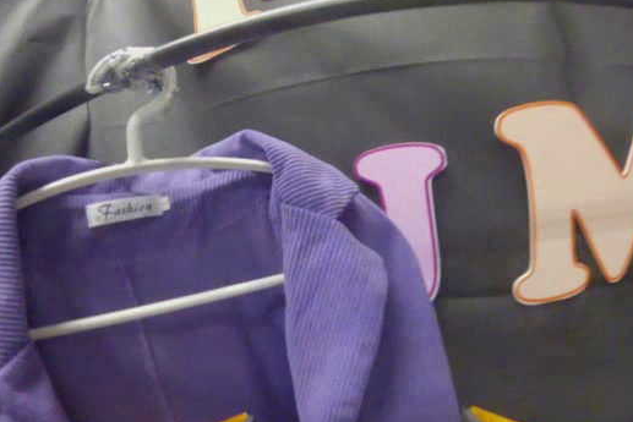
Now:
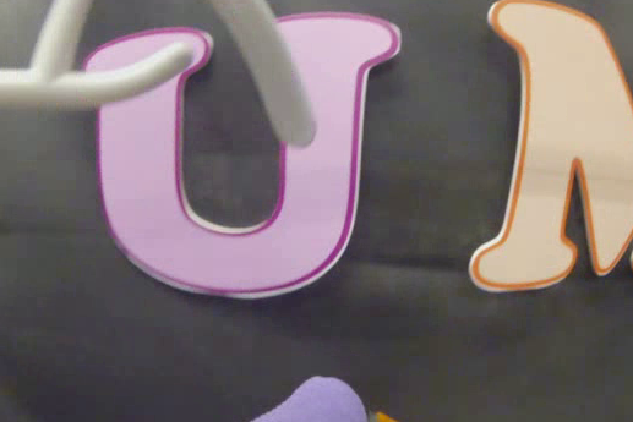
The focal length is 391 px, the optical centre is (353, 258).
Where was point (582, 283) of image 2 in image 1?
[602, 288]
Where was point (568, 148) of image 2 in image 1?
[566, 204]
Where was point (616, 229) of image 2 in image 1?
[617, 248]
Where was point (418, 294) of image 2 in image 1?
[488, 313]
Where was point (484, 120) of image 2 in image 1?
[508, 197]
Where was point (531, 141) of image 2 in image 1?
[538, 206]
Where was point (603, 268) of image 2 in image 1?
[613, 277]
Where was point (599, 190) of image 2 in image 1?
[596, 226]
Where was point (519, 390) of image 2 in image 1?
[572, 373]
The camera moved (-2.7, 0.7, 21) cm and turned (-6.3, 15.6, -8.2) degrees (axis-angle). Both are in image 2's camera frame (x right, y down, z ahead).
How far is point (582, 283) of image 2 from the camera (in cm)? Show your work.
Match in image 1: (602, 288)
Lens distortion: too large to triangulate
Depth ≈ 35.1 cm
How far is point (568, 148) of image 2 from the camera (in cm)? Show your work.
Match in image 1: (566, 204)
Lens distortion: too large to triangulate
Depth ≈ 29.0 cm
